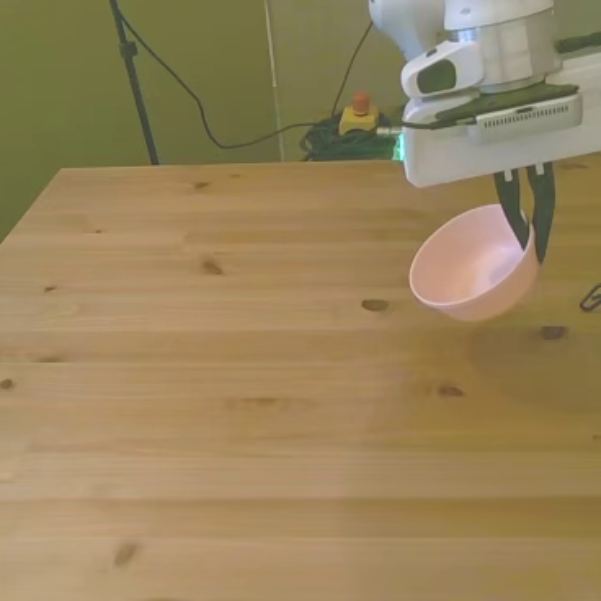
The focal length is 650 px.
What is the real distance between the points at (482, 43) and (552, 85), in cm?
7.4
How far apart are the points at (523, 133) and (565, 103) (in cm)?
4.1
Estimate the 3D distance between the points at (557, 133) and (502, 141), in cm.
4.5
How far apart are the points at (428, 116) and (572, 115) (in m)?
0.117
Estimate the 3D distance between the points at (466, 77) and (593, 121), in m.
0.115
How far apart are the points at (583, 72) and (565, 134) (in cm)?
5.2
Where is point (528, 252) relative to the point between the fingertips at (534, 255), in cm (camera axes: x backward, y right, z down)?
1.3, -1.0, -0.4
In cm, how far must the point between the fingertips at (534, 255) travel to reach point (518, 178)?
8.1
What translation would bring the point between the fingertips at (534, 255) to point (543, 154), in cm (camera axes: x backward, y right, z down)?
5.1, -0.8, -8.9
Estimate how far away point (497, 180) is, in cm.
56.2
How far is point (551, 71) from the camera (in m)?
0.523
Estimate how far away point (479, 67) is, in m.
0.502
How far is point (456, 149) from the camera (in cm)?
54.9
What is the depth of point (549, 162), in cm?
55.3
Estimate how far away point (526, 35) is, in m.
0.490
